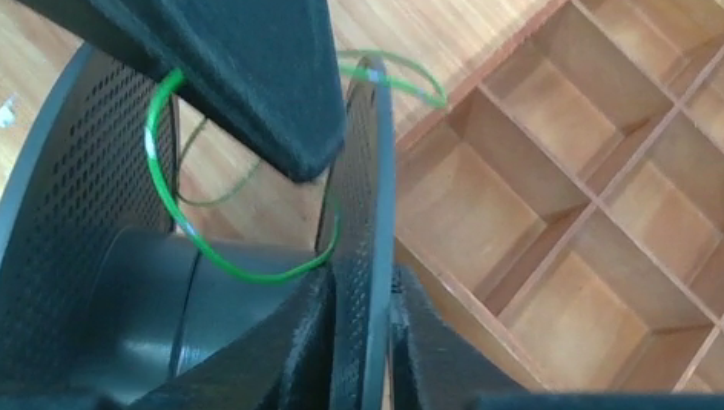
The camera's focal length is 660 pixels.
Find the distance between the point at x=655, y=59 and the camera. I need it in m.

0.417

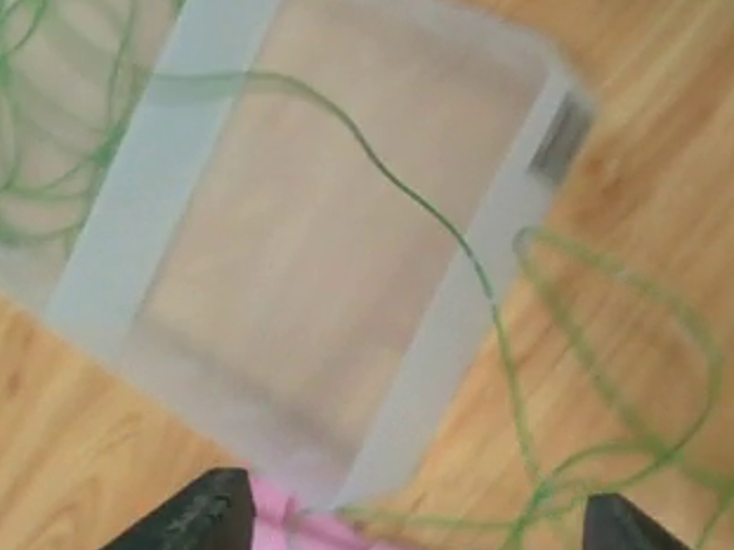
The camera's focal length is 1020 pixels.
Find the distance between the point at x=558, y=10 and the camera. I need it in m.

0.385

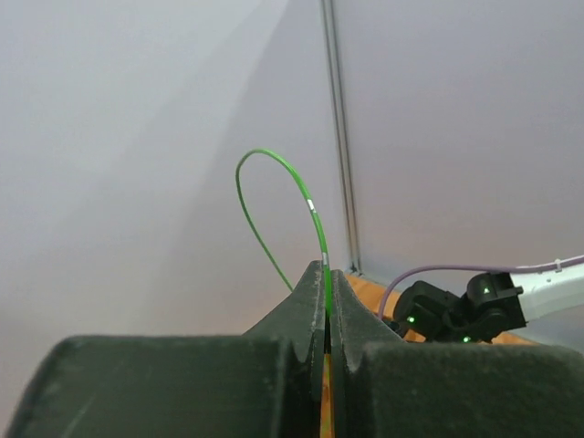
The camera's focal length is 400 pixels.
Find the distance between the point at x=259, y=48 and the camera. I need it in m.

0.913

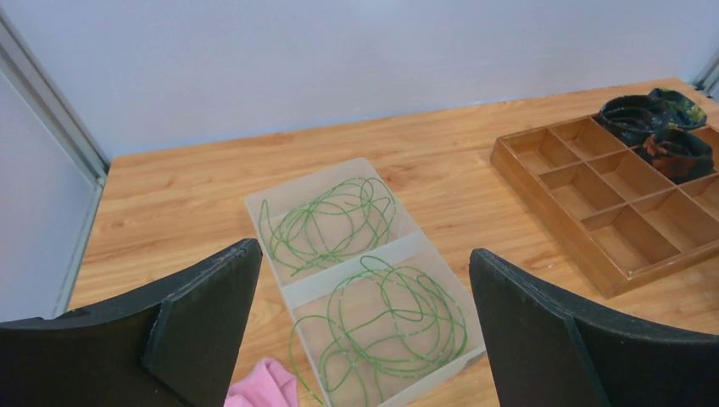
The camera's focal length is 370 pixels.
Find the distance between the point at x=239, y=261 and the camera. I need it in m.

0.128

